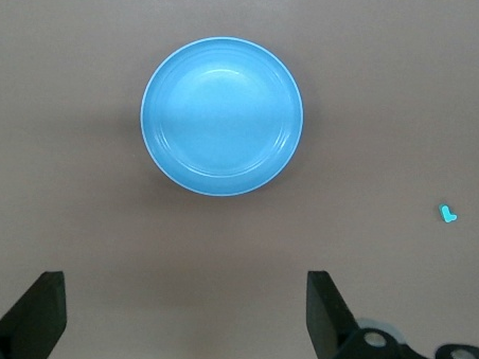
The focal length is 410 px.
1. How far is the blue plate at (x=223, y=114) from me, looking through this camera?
520 mm
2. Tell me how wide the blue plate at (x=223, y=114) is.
197 mm
